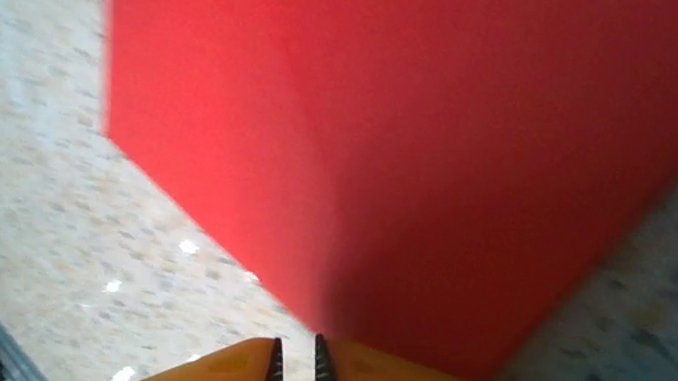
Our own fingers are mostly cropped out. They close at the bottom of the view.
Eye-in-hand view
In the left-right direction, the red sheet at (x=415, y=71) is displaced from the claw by 14 mm to the right.
